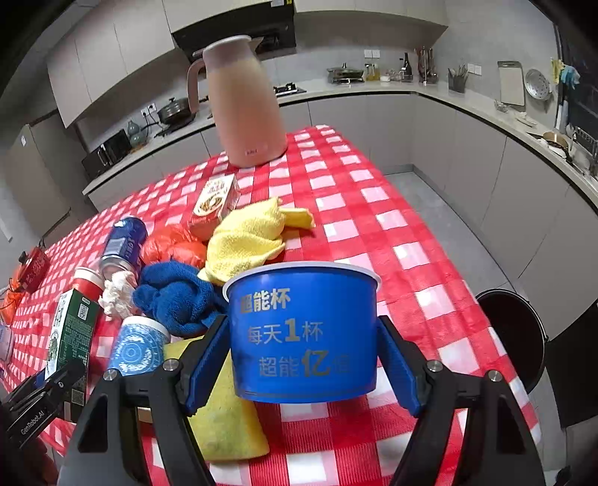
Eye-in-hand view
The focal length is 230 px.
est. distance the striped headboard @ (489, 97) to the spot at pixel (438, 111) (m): Not in frame.
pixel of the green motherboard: Not in view.
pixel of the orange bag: (172, 247)
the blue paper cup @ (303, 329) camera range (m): 0.08
